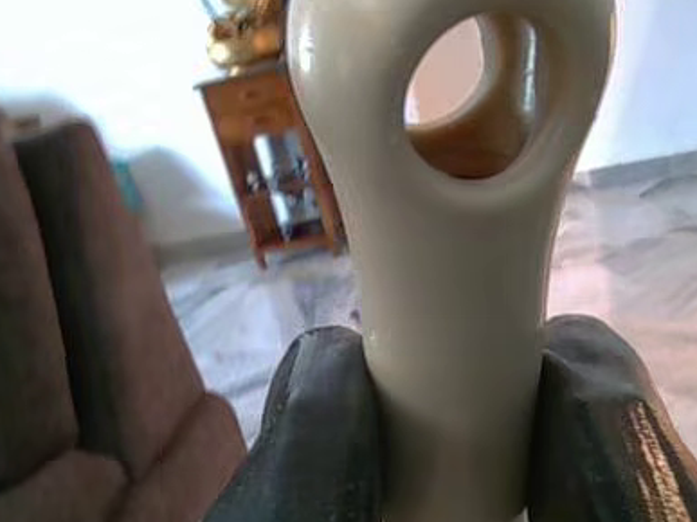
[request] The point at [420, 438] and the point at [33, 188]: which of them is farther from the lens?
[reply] The point at [33, 188].
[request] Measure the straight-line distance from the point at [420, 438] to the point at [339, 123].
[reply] 3.5 centimeters.
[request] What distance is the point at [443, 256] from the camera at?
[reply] 6.9 centimeters.
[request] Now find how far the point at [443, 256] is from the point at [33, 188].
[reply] 81.3 centimeters.
